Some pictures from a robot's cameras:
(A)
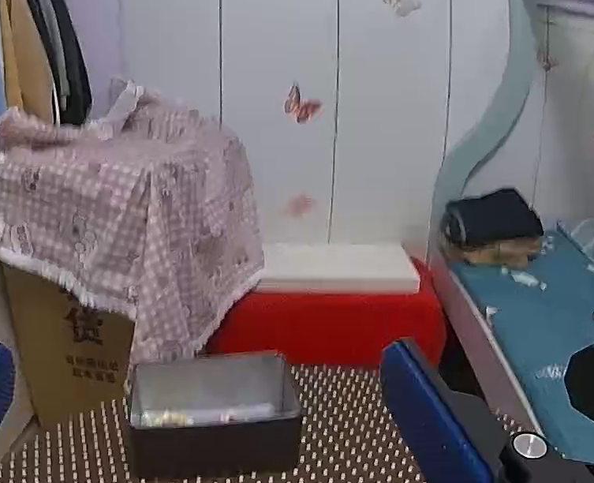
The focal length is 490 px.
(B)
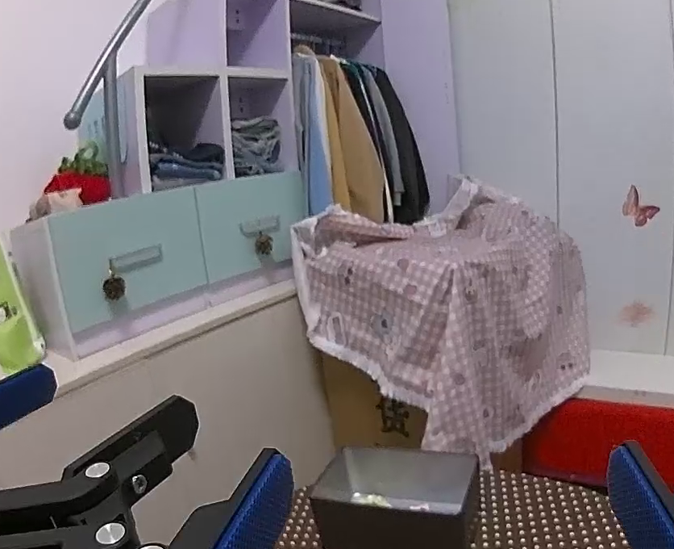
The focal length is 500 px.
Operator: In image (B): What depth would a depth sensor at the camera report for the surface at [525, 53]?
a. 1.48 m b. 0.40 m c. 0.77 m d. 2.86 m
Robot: a
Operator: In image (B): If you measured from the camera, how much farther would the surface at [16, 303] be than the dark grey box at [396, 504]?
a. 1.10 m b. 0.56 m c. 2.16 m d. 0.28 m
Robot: b
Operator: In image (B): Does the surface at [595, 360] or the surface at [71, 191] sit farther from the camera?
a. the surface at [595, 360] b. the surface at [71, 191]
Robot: a
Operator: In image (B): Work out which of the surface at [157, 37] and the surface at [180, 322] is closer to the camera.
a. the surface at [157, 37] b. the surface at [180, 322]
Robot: b
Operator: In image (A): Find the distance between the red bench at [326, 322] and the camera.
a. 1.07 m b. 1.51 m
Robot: b
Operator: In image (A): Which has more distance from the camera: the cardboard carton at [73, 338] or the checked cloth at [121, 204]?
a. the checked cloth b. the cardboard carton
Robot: b
